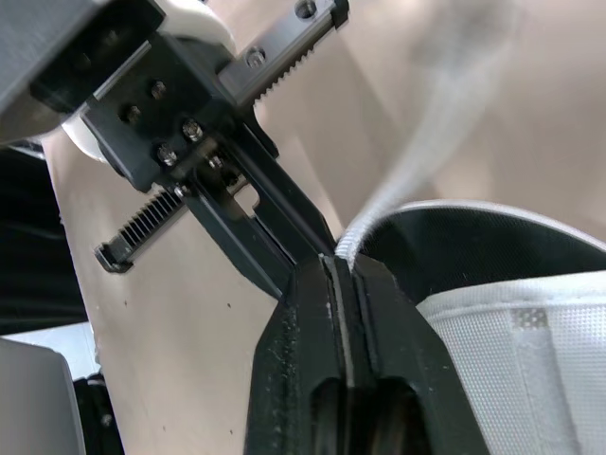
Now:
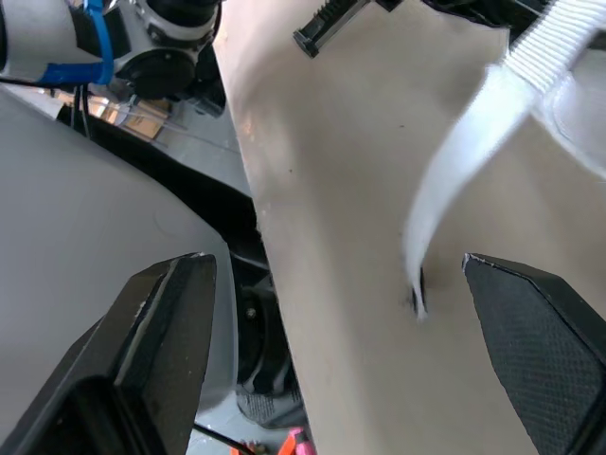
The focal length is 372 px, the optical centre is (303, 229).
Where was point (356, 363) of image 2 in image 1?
out of view
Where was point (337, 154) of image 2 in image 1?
[173, 304]
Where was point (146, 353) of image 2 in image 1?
on the gripper
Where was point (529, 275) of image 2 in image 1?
on the gripper
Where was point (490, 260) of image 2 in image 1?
on the gripper
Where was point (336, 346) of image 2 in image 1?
out of view
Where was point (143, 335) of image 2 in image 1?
on the gripper
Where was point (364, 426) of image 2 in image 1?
out of view
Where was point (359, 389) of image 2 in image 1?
out of view
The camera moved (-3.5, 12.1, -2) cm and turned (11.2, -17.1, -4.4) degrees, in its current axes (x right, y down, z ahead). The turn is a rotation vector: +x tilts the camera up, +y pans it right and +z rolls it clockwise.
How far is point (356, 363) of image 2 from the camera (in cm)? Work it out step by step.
In image 1: out of view, so can't triangulate
Estimated depth ≈ 16.5 cm
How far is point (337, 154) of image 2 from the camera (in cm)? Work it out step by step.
In image 1: (173, 304)
Lens distortion: small
Without the rotation = (173, 304) rotated by (-11.2, 17.1, 4.4) degrees = (277, 371)
Shift in y = 371 - 154 = 217 px
Pixels from centre = 371 - 229 = 142 px
Depth = (focal length × move down - pixels from centre × move ahead) / shift = (372 × 12.1 - 142 × (-2)) / 217 = (4501.2 - (-284)) / 217 = 4785.2 / 217 = 22.1 cm
